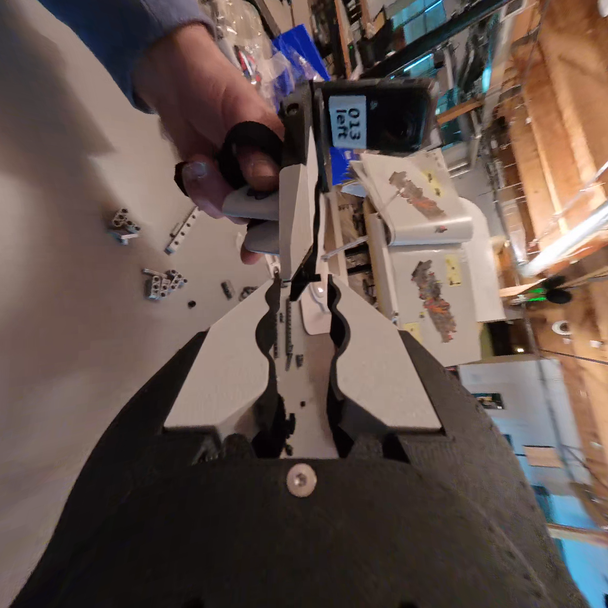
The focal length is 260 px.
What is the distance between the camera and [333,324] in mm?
107

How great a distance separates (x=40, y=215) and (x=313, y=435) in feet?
1.583

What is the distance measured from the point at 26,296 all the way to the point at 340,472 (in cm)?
24.7

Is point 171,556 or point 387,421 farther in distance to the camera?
point 387,421

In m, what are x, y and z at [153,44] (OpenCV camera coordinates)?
(-0.106, -0.182, 0.178)

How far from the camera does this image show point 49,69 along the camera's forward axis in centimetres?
21.7

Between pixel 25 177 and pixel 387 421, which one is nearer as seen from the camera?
pixel 387 421

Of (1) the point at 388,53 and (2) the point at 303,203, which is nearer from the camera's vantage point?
(2) the point at 303,203

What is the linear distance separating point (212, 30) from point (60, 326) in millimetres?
261

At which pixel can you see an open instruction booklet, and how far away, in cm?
[414,197], 52.0 cm

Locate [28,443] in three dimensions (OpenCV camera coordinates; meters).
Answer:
(-0.184, 0.093, 0.171)

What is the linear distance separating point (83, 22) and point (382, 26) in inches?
241.27

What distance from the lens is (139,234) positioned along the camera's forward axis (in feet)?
0.855

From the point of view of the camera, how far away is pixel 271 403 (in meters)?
0.073

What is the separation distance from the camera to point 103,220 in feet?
0.765

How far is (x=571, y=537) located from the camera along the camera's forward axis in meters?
4.610

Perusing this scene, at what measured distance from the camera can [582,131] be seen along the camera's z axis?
353.5 cm

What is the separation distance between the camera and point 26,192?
0.628 ft
